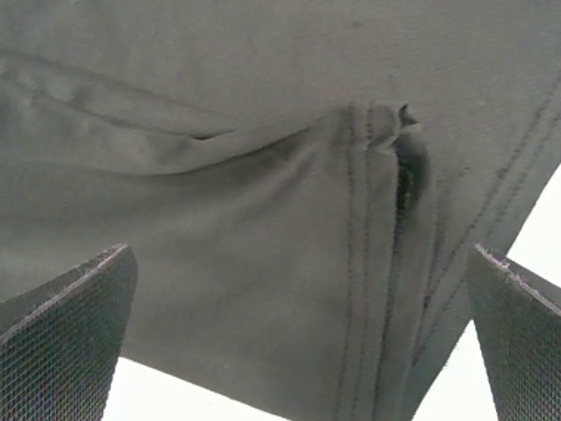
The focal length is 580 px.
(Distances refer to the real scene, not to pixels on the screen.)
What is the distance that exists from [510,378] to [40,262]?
0.189m

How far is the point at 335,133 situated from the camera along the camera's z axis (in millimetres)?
212

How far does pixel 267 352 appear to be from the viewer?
9.04 inches

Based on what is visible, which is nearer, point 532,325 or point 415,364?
point 532,325

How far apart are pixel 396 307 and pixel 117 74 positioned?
0.138 m

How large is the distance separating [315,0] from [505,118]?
0.080 metres

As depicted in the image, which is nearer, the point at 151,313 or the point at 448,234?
the point at 448,234

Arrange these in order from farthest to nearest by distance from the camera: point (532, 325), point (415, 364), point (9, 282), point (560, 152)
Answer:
point (9, 282), point (415, 364), point (560, 152), point (532, 325)

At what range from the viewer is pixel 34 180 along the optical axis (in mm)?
235

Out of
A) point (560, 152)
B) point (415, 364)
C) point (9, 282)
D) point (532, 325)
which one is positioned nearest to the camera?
point (532, 325)

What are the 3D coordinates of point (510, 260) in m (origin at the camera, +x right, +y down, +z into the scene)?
(0.052, 0.011, 0.130)

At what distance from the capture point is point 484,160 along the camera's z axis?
8.06 inches

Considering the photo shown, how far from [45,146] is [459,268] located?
0.548 feet

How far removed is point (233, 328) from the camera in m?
0.230

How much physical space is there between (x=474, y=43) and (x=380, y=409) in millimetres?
142

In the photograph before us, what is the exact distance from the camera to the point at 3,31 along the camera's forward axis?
22.7 cm

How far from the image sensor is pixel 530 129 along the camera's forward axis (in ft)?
0.658

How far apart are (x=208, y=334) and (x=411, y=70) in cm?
12.7

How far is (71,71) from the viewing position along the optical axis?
0.225m

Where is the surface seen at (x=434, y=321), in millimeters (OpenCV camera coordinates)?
(58, 41, 217)

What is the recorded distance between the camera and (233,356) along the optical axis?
0.232 meters

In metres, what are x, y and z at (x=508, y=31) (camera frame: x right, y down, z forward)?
(0.080, -0.062, 0.197)

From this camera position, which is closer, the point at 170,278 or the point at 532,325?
the point at 532,325
